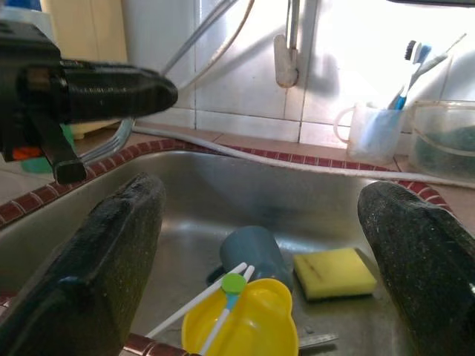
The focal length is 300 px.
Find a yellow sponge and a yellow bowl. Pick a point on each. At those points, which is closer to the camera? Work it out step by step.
Yellow sponge: at (337, 272), depth: about 40.2 cm
Yellow bowl: at (257, 328), depth: about 28.5 cm
Compare the depths: 28.5 < 40.2
Closer: yellow bowl
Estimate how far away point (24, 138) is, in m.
0.152
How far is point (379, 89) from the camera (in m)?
0.440
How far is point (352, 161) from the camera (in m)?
0.431
